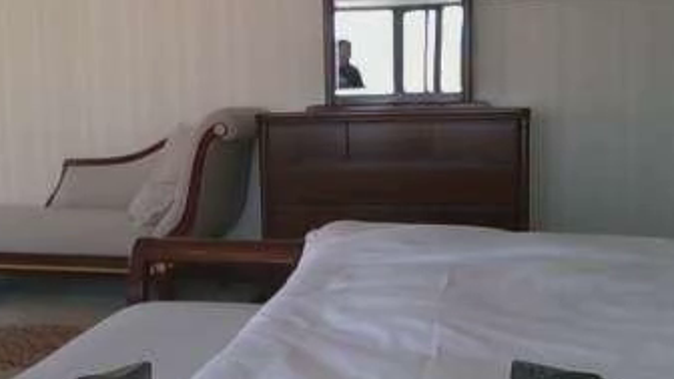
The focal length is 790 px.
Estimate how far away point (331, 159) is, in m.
3.402
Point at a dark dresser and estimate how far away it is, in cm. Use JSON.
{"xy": [396, 165], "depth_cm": 334.2}
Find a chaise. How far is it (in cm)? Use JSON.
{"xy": [181, 187], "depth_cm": 334.1}
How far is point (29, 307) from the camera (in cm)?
359.8
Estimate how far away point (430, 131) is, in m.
3.297
